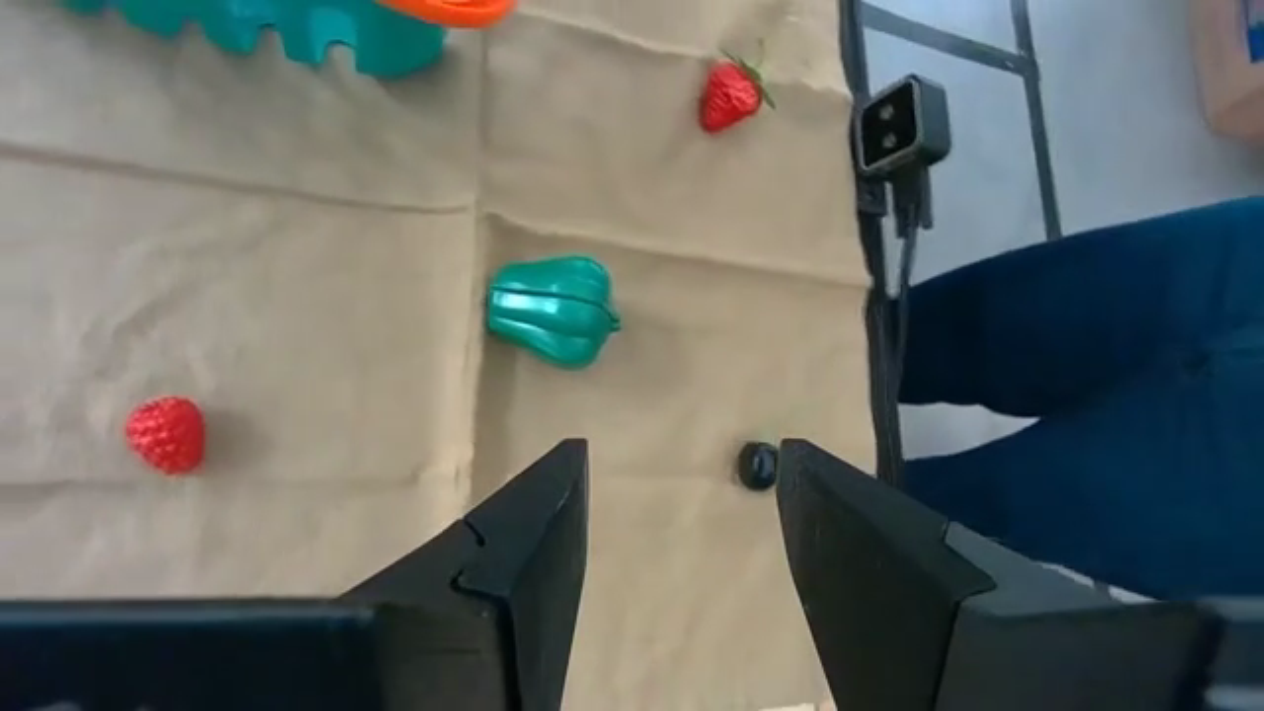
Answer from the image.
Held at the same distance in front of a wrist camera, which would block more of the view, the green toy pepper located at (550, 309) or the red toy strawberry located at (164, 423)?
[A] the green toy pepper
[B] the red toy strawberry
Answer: [A] the green toy pepper
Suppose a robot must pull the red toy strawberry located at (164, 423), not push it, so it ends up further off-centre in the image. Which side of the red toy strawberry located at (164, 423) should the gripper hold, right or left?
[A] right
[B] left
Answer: [B] left
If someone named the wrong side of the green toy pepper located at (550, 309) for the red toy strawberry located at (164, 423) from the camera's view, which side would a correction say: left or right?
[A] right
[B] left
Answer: [B] left
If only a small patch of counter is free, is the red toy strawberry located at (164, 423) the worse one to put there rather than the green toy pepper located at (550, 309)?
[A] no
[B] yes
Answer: [A] no
